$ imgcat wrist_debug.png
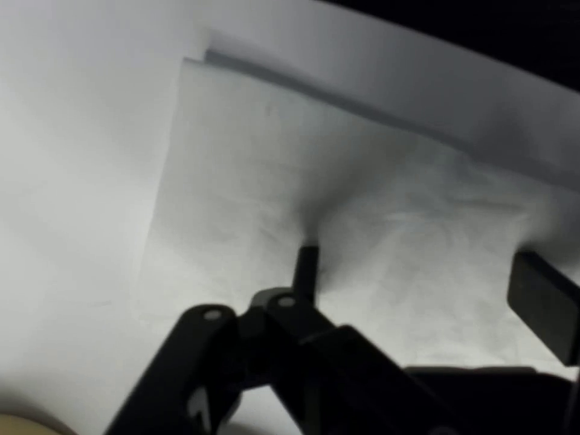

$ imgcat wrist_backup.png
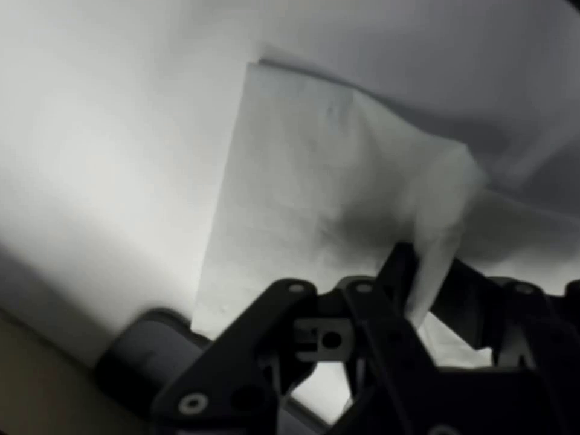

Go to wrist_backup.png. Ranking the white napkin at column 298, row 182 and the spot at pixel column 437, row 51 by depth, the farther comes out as the white napkin at column 298, row 182.
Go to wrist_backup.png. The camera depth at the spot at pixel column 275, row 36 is 14.0 cm.
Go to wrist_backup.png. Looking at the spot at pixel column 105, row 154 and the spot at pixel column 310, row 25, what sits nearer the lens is the spot at pixel column 310, row 25.
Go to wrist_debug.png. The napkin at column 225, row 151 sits 15.6 cm from the camera.
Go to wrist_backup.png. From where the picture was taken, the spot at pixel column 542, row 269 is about 15.6 cm away.
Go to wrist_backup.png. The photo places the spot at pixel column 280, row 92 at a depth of 14.6 cm.
